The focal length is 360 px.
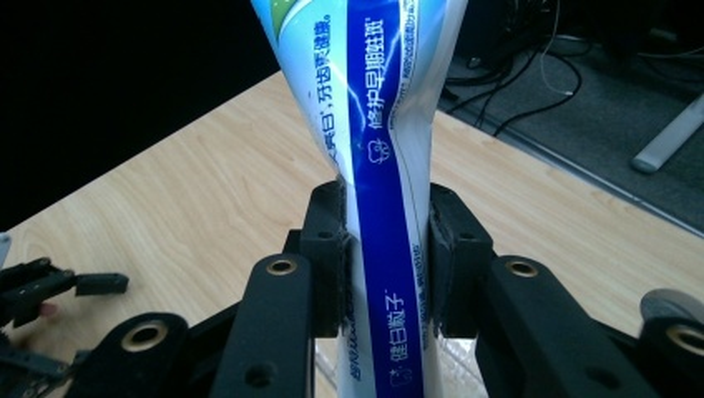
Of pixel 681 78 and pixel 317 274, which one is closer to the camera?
pixel 317 274

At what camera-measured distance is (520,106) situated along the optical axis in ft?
4.529

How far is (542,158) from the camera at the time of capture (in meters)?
1.210

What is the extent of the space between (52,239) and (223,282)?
9.05 inches

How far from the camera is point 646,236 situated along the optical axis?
1.027 ft

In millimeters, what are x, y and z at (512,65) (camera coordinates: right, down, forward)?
(688, -571, 1536)

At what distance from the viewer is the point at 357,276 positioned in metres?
0.082

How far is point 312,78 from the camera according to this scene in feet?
0.264

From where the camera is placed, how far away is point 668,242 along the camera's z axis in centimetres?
30.7

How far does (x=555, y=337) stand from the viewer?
0.179ft

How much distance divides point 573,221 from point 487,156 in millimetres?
109

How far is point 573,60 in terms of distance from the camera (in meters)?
1.515

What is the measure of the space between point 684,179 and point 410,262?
141.3 centimetres

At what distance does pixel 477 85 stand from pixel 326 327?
1581 mm

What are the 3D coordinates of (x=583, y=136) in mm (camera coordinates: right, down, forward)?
(805, -215, 1243)

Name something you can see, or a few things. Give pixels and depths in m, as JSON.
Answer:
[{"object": "blue-and-white toothpaste tube", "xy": [382, 206], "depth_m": 0.080}]

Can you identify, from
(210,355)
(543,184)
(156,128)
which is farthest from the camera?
(156,128)

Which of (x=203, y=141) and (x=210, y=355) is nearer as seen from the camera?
(x=210, y=355)
